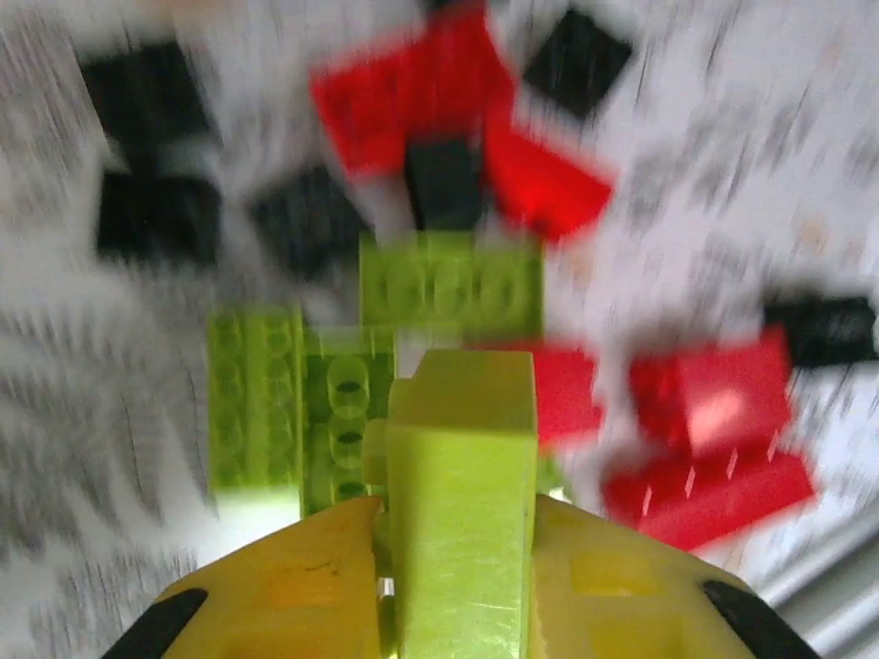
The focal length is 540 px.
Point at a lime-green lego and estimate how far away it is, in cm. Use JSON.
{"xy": [437, 284], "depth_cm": 18.5}
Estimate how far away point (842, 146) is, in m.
0.216
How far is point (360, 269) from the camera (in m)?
0.191
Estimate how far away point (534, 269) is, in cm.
19.0
